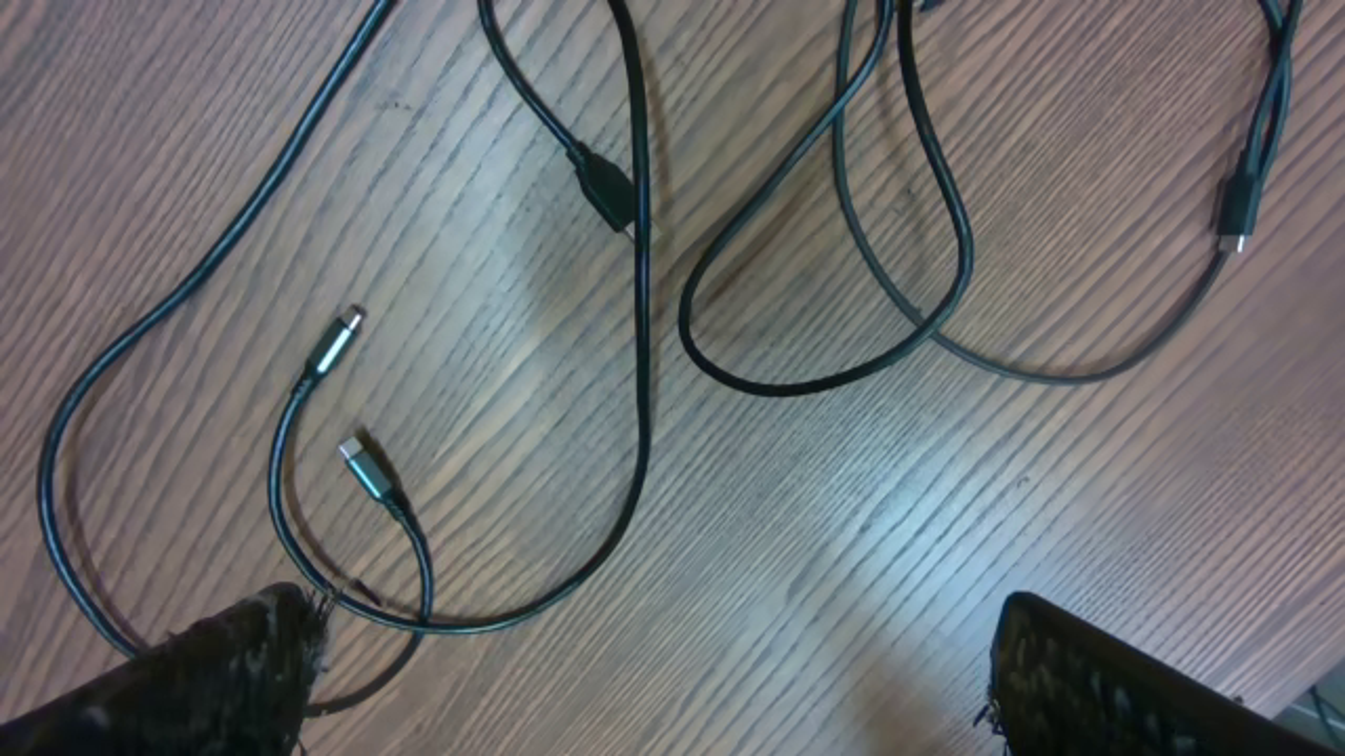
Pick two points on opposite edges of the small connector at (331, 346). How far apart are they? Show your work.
Actual size ≈ 3.1 cm
Edge pixels: (314, 372), (358, 307)
Apparent size = √((358 - 314)² + (372 - 307)²) = 78 px
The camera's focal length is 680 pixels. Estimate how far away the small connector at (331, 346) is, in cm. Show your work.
Distance from the camera = focal length × actual size / apparent size = 680 × 3.1 / 78 = 27.0 cm
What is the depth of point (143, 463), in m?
0.289
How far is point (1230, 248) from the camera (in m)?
0.283
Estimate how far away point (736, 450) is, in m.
0.303
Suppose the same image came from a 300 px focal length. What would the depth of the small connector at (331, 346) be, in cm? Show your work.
Distance from the camera = focal length × actual size / apparent size = 300 × 3.1 / 78 = 11.9 cm
